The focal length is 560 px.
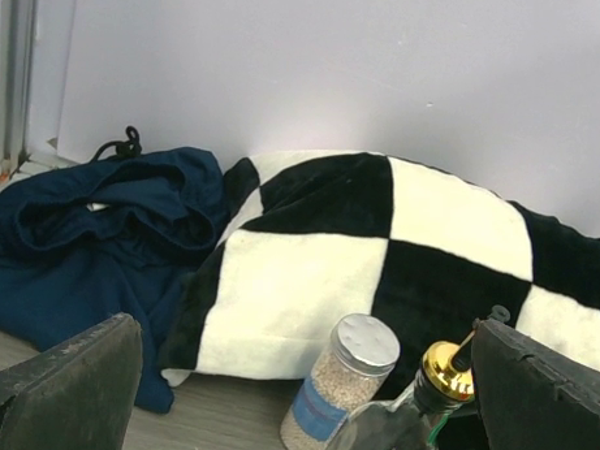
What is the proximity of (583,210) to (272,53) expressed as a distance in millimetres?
482

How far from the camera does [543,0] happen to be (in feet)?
2.099

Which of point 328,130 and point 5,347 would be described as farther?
point 328,130

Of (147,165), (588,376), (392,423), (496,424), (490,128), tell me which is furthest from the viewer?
(490,128)

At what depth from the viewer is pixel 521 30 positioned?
25.92 inches

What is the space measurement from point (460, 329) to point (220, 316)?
227mm

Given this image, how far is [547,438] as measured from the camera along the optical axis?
0.320 ft

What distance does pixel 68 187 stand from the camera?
2.047ft

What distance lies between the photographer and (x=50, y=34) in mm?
686

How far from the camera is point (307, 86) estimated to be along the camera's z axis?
2.324 ft

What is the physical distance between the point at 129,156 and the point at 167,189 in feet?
0.282

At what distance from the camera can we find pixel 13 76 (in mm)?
690

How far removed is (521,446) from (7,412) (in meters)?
0.094

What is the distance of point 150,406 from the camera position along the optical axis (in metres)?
0.495

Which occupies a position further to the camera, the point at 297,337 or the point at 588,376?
the point at 297,337

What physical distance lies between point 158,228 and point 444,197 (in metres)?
0.314

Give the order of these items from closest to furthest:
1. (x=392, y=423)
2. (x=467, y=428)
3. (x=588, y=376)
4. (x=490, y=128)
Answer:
(x=588, y=376) < (x=392, y=423) < (x=467, y=428) < (x=490, y=128)

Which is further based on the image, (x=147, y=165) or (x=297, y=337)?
(x=147, y=165)

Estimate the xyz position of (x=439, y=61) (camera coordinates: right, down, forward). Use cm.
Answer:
(16.7, -19.5, 68.3)

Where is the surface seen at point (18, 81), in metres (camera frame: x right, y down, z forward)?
(-0.340, -0.173, 0.698)

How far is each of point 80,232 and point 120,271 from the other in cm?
5.9

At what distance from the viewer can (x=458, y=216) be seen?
0.563 metres

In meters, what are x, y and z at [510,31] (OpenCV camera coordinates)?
(0.245, -0.224, 0.660)
